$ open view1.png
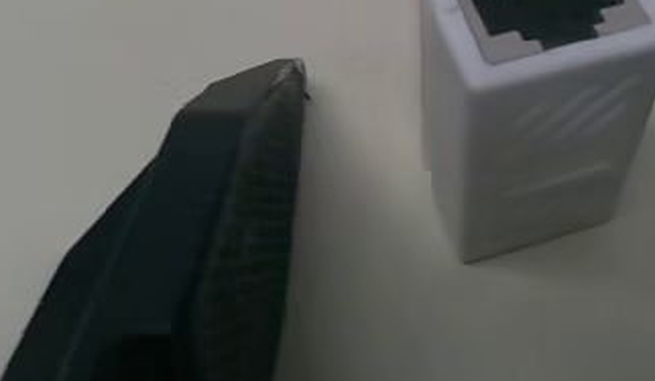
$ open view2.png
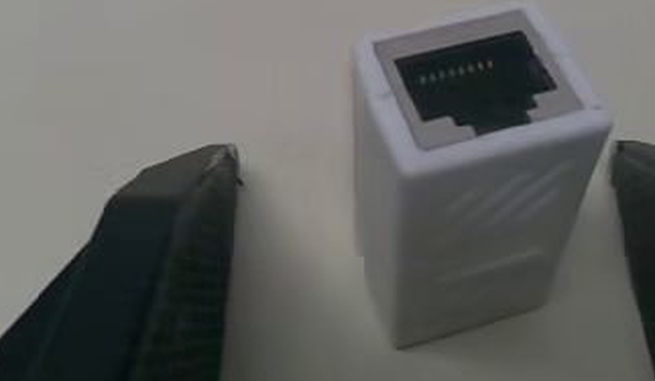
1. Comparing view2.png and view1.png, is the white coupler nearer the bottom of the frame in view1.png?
No
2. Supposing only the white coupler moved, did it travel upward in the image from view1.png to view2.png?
No
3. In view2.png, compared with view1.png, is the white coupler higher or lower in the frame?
Lower
